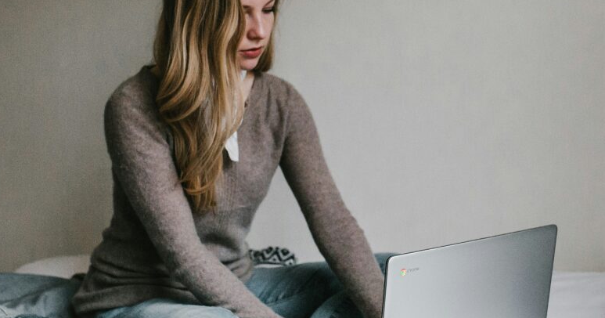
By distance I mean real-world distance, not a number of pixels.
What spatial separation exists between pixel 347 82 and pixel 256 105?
21.1 inches

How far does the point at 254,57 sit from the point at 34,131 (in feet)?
3.45

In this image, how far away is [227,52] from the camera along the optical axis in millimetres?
1347

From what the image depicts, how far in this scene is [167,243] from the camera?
126 centimetres

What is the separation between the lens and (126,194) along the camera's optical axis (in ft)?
4.41

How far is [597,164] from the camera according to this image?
5.83 ft

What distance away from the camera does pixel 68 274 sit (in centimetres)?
177

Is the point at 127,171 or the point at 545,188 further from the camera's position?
the point at 545,188

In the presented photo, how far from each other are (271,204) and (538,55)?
2.40ft

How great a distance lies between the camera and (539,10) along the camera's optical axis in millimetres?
1785

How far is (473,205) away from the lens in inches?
73.9

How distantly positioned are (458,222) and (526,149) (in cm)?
23

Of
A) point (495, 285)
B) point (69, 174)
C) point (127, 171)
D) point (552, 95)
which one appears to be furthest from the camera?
point (69, 174)

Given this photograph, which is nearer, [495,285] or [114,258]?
[495,285]

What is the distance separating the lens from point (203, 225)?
1.40 m

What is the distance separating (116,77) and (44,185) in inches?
14.9

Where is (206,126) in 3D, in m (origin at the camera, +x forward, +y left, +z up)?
(1.33, 0.16, 0.05)

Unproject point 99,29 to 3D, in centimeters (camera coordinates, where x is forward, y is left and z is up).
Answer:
(212, 53, 34)

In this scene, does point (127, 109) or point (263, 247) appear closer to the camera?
point (127, 109)

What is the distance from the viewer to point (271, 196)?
2.04 meters

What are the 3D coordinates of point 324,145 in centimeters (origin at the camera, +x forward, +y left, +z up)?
(199, -5, 3)

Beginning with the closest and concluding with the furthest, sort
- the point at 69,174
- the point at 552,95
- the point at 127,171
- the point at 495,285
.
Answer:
the point at 495,285 → the point at 127,171 → the point at 552,95 → the point at 69,174

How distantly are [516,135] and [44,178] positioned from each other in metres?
1.26
